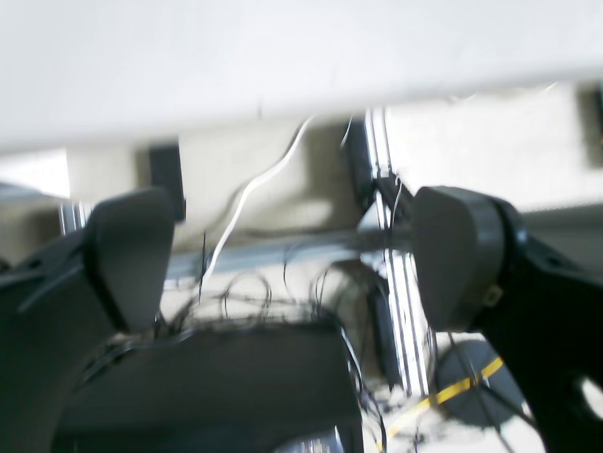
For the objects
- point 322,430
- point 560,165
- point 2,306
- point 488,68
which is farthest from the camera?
point 560,165

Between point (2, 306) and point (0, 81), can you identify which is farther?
point (0, 81)

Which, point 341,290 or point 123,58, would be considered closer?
point 123,58

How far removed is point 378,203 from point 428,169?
15.9cm

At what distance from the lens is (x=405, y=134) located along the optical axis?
84.1cm

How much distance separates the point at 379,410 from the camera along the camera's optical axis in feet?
2.70

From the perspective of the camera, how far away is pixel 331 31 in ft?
0.50

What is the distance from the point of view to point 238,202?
34.18 inches

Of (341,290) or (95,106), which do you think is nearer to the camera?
(95,106)

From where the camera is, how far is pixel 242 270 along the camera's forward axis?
2.823ft

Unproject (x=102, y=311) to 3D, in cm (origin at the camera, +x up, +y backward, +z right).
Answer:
(-1.9, -7.5, -4.4)

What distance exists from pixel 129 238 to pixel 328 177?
2.576 feet

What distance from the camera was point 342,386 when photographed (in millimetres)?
540

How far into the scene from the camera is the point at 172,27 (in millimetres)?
155

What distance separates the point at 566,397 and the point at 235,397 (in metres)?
0.55

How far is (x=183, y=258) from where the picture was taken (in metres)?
0.87

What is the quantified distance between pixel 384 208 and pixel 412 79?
25.89 inches

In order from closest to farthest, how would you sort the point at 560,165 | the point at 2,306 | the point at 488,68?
the point at 2,306 < the point at 488,68 < the point at 560,165

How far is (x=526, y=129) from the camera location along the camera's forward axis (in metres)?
0.81

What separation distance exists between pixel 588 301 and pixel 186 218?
2.927ft

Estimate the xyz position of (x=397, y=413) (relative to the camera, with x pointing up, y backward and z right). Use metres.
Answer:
(-0.452, -0.820, 0.234)

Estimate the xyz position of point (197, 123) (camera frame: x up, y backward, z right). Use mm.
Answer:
(46, -154, -47)
